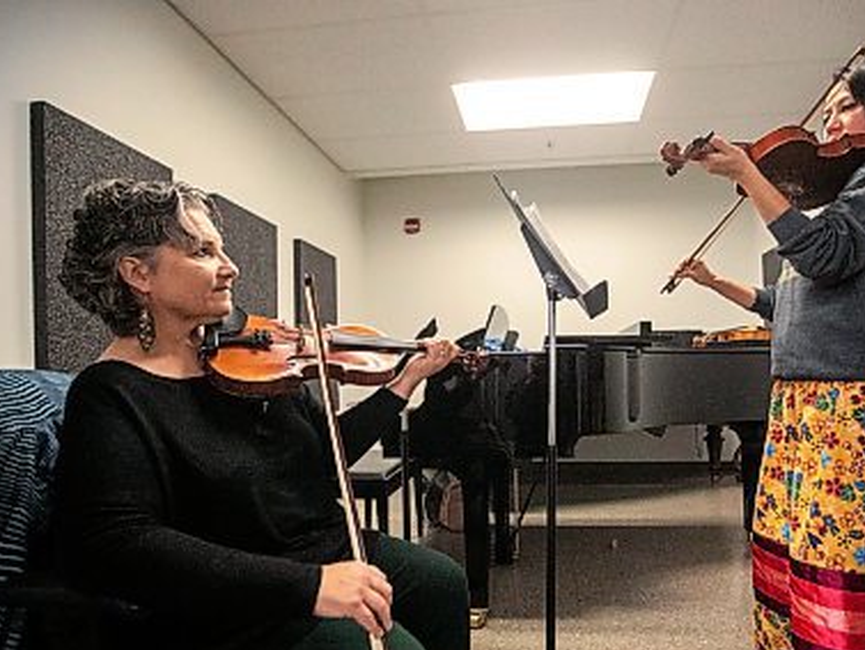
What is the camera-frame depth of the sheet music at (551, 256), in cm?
138.4
